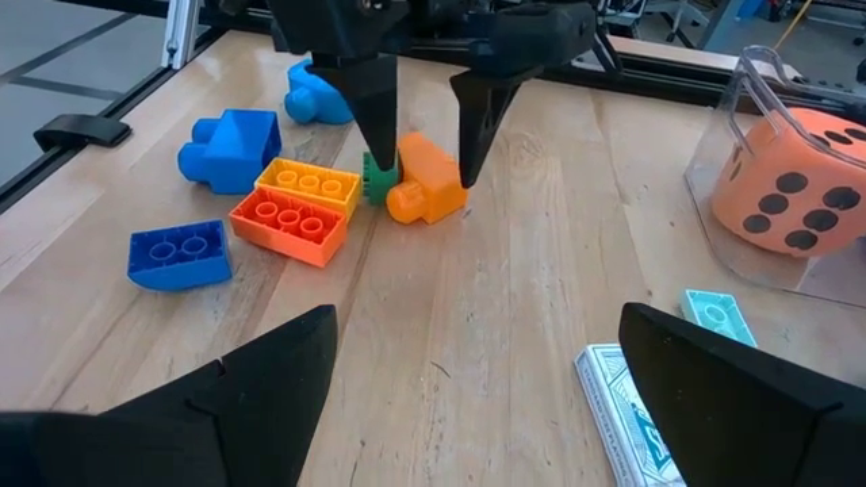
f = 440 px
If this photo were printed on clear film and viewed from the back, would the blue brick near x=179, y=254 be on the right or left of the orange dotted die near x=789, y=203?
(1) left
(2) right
(2) right
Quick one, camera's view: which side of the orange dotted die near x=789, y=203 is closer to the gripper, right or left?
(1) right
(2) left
(2) left
